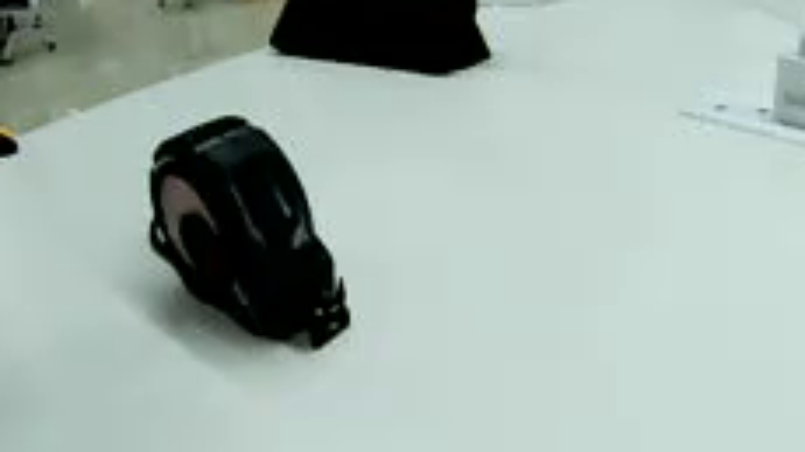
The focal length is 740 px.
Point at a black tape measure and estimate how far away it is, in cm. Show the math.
Pixel: (232, 226)
Opposite edges: (191, 132), (278, 339)
Apparent size = sqrt((278 - 191)**2 + (339 - 132)**2) = 225 px
Physical size ~ 9.8 cm
Distance from the camera = focal length * physical size / apparent size = 740 * 9.8 / 225 = 32.2 cm
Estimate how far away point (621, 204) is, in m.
0.41
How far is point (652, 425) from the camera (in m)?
0.26
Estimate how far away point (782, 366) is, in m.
0.27
